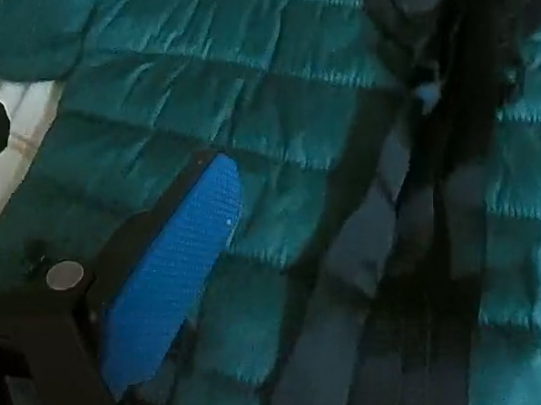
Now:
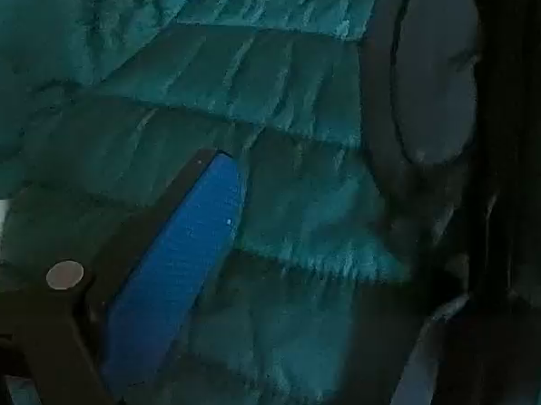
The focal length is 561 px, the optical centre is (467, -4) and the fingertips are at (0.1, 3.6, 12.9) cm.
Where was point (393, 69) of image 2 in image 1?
out of view
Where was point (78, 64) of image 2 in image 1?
out of view
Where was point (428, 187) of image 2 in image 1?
[411, 24]
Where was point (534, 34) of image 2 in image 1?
out of view
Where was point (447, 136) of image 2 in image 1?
out of view
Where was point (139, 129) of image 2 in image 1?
[193, 4]
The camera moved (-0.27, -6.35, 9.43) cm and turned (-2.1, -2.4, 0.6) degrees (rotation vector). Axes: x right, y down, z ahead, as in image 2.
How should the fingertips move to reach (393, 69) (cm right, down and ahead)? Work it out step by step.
Same point in image 1: out of view, so can't triangulate
Estimated depth ≈ 22.8 cm
Right of the camera = (x − centre x) × depth / focal length = (393 − 467) × 22.8 / 561 = -3.0 cm
Down from the camera = (y − centre y) × depth / focal length = (69 − (-4)) × 22.8 / 561 = 3.0 cm
From the fingertips = (right, down, depth) − fingertips = (-3.0, 3.0, 22.8) − (0.1, 3.6, 12.9) = (-3.1, -0.6, 9.9) cm
Between the fingers? no
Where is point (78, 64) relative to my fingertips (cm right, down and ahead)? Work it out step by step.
Same point in image 1: out of view, so can't triangulate
Estimated depth ≈ 22.5 cm
Right of the camera ≈ -19.0 cm
Down from the camera ≈ 3.4 cm
From the fingertips = (right, down, depth) − fingertips = (-19.0, 3.4, 22.5) − (0.1, 3.6, 12.9) = (-19.1, -0.2, 9.6) cm
Between the fingers? no
